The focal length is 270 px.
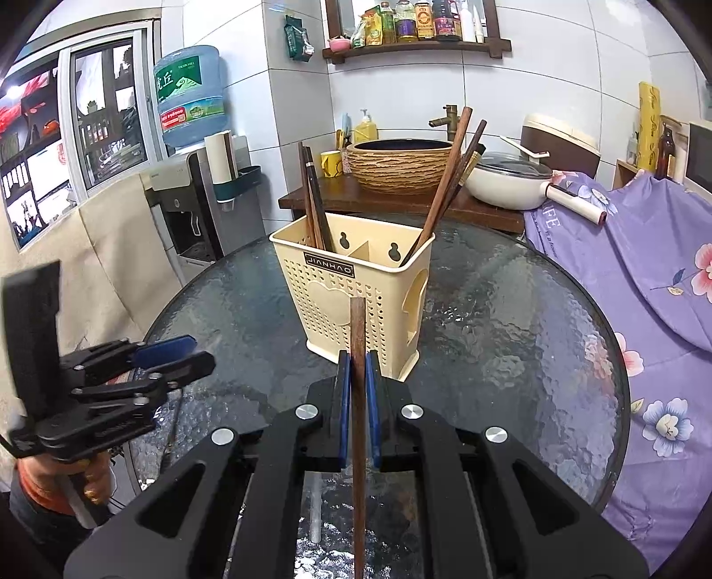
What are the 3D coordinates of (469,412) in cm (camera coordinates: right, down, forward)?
(11.8, 12.9, 24.5)

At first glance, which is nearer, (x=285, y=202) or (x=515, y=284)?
(x=515, y=284)

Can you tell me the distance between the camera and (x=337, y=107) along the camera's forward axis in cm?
105.5

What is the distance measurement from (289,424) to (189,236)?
1144mm

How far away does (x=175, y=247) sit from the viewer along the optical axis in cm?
99.2

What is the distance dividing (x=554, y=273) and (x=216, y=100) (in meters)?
1.12

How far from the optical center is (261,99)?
759 millimetres

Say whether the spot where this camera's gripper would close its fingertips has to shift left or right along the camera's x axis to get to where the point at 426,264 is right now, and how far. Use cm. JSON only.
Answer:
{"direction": "right", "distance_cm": 5.9}

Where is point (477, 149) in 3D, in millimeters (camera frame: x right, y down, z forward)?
(97, -110, 184)

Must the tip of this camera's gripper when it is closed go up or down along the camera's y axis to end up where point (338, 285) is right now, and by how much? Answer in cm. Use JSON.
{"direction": "up", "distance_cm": 3.8}

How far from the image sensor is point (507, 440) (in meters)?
0.06

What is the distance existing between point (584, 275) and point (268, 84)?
1107mm

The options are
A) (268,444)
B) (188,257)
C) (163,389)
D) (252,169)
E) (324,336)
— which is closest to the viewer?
(268,444)

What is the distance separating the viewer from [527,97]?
27.76 inches

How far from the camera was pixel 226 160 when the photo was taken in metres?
0.73

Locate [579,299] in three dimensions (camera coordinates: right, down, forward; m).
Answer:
(0.378, 0.021, 0.349)

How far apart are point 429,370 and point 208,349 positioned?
0.30 meters

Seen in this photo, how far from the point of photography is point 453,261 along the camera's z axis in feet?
1.57

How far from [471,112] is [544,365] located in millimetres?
293

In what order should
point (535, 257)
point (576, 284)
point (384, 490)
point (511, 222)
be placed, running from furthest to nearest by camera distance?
point (511, 222), point (535, 257), point (576, 284), point (384, 490)

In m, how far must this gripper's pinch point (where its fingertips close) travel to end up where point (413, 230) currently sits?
0.15

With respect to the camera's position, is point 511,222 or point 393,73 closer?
point 511,222

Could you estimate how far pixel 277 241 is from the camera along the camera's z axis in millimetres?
245

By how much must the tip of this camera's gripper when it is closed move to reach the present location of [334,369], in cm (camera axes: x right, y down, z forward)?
(-2.6, 5.9, 18.3)

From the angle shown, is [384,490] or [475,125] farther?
[475,125]

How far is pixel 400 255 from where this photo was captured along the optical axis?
10.18 inches

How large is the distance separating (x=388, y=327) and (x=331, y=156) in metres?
1.00
